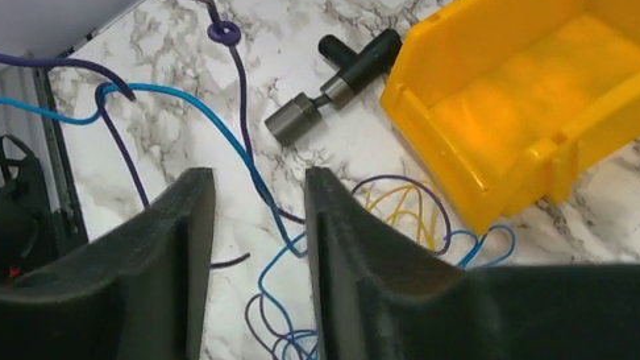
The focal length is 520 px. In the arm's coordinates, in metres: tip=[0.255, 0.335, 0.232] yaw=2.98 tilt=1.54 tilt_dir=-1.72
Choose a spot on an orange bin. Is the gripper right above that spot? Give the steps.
Orange bin: at (556, 62)
Where the gripper would land: (409, 351)
Error right in the image ≈ 0.136 m
Error up in the image ≈ 0.175 m
Image right, in the arm's axes = (cos(yaw), sin(yaw)) = (cos(2.98), sin(2.98)) = (-0.987, 0.161)
Image up, in the arm's axes = (-sin(yaw), cos(yaw)) = (-0.161, -0.987)
Move = error right × image right + error up × image up = 0.136 × (-0.987, 0.161) + 0.175 × (-0.161, -0.987) = (-0.162, -0.151) m
New position = tip + move = (0.255, 0.335) + (-0.162, -0.151) = (0.093, 0.184) m
Distance to move = √((-0.162)² + (-0.151)²) = 0.221 m
Lined up (within 0.02 m)? 0.221 ≥ 0.02, so no
